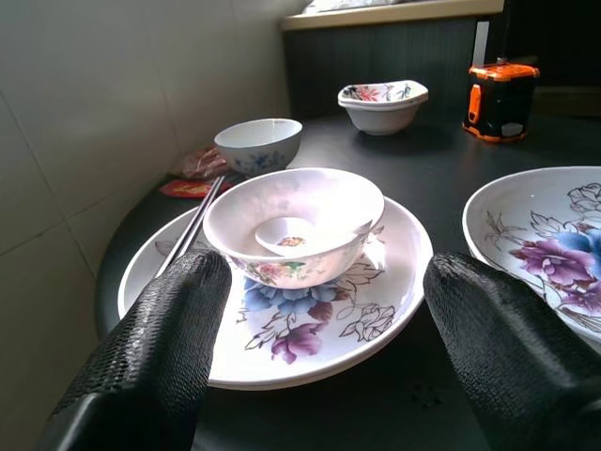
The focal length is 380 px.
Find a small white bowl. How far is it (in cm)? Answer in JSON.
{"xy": [380, 108], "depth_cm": 52.3}
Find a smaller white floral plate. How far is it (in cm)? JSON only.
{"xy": [283, 338], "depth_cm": 24.1}
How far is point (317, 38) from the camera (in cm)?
74.7
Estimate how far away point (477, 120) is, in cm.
52.2
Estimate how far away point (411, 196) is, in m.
0.397
